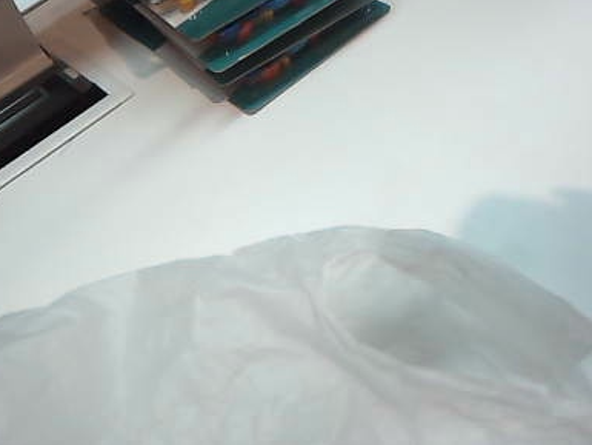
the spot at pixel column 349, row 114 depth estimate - 42.1 centimetres
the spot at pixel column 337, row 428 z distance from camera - 28.2 centimetres
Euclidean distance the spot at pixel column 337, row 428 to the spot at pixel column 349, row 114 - 20.3 centimetres
